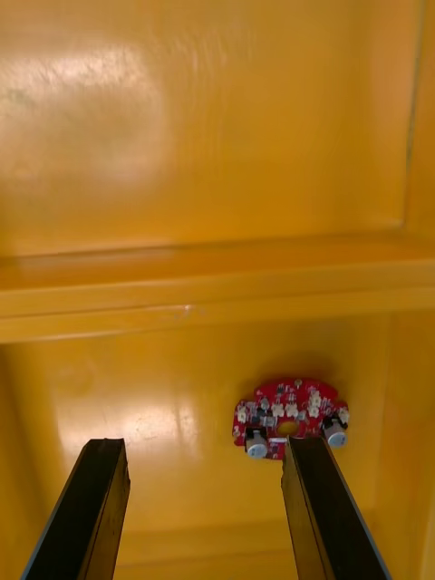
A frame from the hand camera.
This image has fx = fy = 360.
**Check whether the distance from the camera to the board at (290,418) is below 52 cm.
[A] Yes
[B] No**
[A] Yes

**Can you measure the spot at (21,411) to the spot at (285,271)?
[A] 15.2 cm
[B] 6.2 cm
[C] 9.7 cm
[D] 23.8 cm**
[D] 23.8 cm

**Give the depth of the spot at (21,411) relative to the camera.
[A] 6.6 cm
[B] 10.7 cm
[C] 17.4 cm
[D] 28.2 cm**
[D] 28.2 cm

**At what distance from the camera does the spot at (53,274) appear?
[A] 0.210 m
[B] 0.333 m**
[A] 0.210 m

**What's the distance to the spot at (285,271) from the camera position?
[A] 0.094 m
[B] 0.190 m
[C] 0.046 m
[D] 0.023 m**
[B] 0.190 m

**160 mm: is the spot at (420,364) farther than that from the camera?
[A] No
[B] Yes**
[B] Yes

